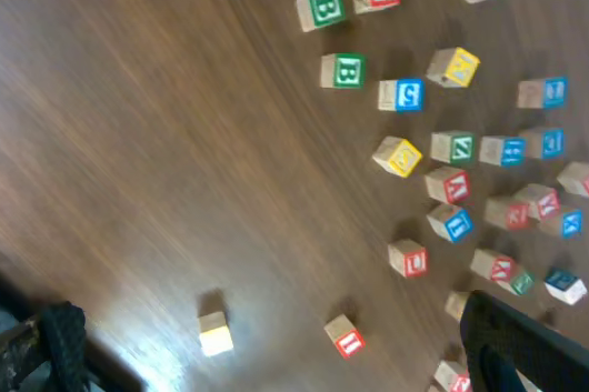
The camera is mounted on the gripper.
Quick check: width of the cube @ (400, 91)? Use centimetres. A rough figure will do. 4 centimetres.
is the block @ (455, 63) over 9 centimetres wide No.
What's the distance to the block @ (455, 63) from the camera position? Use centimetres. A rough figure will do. 36 centimetres.
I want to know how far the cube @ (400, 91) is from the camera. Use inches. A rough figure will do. 14 inches.
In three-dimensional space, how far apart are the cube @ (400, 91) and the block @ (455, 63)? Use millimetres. 66 millimetres.
